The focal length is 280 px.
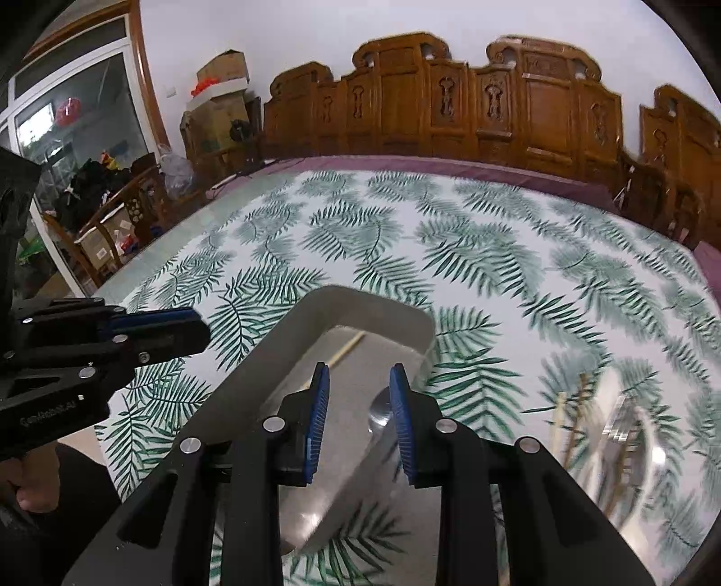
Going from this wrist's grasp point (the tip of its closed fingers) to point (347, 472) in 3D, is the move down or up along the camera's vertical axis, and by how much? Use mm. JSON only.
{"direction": "down", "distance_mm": 87}

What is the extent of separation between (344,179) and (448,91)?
825mm

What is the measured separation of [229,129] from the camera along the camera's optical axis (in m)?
1.484

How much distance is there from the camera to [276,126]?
1.567m

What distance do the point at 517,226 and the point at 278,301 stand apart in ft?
1.249

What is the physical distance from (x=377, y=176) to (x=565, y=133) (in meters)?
0.891

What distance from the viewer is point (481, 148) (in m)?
0.992

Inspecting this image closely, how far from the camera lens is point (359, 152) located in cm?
134.5

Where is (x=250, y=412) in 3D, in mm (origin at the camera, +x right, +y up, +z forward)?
(-95, -95, 217)

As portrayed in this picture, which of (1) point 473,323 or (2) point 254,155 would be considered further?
(2) point 254,155

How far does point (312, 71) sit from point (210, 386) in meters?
1.786

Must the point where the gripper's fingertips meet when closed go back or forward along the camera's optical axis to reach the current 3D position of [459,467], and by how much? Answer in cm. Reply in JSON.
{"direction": "back", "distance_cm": 6.9}

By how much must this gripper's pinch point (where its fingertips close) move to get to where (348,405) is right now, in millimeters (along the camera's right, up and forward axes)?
(-10, -47, 90)

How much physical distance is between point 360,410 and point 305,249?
284 mm

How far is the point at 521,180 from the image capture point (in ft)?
2.713

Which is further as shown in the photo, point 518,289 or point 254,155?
point 254,155

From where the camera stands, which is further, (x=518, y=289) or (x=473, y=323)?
(x=518, y=289)

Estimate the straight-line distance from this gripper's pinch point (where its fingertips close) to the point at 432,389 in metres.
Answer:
0.113

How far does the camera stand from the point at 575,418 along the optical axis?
16.5 cm

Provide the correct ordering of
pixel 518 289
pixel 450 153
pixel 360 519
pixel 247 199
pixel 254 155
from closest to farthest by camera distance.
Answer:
1. pixel 360 519
2. pixel 518 289
3. pixel 247 199
4. pixel 450 153
5. pixel 254 155

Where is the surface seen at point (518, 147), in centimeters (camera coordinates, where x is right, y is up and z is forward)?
(67.2, 66.2, 89.1)

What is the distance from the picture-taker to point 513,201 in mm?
455

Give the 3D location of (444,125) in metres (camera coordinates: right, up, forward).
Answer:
(0.388, 0.817, 1.033)

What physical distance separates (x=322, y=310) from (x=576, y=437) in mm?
260

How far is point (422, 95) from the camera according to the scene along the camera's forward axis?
1015mm

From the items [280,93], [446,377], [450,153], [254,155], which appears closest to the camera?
[446,377]

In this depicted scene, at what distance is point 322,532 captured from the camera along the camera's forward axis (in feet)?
0.400
